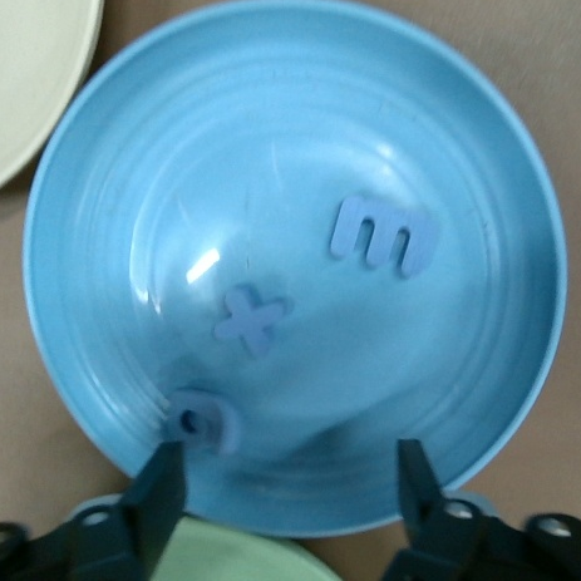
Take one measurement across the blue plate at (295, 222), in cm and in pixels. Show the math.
Physical size ≈ 19.4 cm
Opposite edges: (24, 266), (565, 266)
Size in pixels = 565 - 24 = 541 px
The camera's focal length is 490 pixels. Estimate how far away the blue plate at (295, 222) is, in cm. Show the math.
Depth = focal length × physical size / size in pixels = 490 × 19.4 / 541 = 17.6 cm
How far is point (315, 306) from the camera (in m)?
0.198
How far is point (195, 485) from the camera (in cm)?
20.7
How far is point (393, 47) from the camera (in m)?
0.161
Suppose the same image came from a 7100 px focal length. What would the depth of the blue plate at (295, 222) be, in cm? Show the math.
Depth = focal length × physical size / size in pixels = 7100 × 19.4 / 541 = 254.6 cm
